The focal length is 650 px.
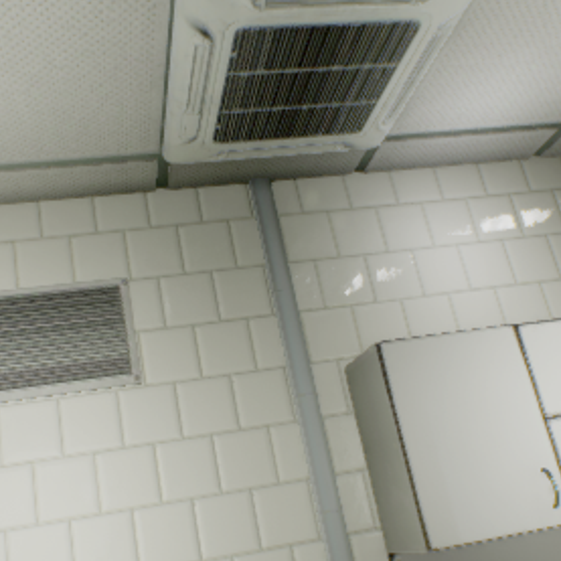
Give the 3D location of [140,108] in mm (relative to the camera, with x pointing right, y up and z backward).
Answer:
(-552, 657, -2511)

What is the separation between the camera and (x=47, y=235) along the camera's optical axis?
2904mm

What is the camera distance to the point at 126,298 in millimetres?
2862

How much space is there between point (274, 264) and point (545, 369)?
123 cm

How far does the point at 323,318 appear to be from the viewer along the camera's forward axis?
3.05 metres

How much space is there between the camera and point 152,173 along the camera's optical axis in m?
2.96

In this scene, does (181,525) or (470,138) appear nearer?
(181,525)

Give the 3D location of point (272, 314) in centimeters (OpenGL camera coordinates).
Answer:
(-5, -17, -300)

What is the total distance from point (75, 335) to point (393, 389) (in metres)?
1.36

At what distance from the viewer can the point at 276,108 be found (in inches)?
102

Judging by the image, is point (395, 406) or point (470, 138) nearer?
point (395, 406)

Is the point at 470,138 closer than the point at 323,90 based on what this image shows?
No

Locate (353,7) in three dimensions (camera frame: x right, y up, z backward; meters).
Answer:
(0.22, 0.87, -2.18)

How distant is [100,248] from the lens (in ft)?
9.65

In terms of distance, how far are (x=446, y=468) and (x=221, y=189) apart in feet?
5.38

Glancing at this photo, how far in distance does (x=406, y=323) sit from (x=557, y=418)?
78cm

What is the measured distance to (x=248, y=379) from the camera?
2.86 m

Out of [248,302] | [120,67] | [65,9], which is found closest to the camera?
[65,9]

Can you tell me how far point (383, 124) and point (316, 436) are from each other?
137 centimetres

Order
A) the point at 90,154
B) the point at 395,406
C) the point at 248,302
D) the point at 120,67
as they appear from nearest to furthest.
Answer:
the point at 120,67 < the point at 395,406 < the point at 90,154 < the point at 248,302

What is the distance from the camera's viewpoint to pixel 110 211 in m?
3.02

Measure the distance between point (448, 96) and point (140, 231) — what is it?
1480 mm

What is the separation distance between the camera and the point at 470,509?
7.97ft
